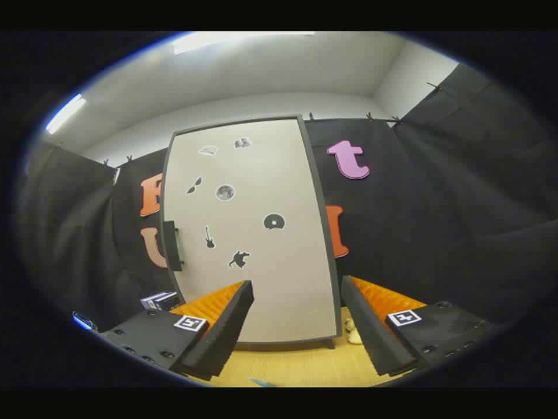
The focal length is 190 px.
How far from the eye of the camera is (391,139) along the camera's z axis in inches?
39.01

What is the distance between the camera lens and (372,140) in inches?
39.66

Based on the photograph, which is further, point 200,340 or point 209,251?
point 209,251

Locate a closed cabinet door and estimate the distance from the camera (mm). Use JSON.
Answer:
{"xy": [251, 233], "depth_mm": 424}

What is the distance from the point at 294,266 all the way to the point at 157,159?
1317 millimetres

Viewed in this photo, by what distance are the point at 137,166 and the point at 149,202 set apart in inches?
16.71

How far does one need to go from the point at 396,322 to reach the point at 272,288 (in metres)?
0.378

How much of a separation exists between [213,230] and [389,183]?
97.7 cm

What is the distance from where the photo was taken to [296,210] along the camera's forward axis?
0.429 metres

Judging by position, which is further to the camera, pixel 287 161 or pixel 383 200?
pixel 383 200

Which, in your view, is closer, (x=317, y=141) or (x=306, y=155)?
(x=306, y=155)

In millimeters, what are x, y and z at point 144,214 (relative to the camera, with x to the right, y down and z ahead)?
(-934, 27, 1079)

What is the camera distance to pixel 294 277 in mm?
405

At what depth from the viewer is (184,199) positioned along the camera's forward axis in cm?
44.4

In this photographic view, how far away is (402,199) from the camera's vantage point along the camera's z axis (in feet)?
3.054

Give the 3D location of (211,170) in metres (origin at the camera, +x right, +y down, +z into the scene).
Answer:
(-0.173, -0.113, 0.454)

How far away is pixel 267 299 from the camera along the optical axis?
0.400 metres

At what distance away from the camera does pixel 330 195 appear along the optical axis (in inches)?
38.72
